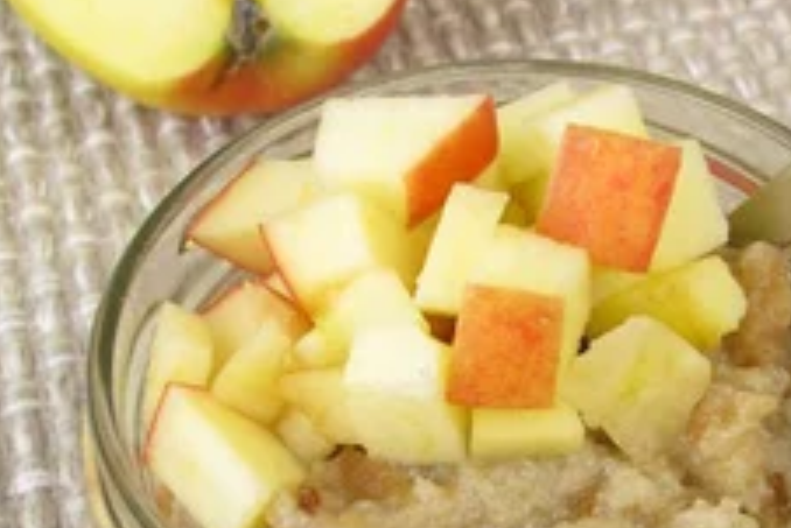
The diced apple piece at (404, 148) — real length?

Roughly 2.3 cm.

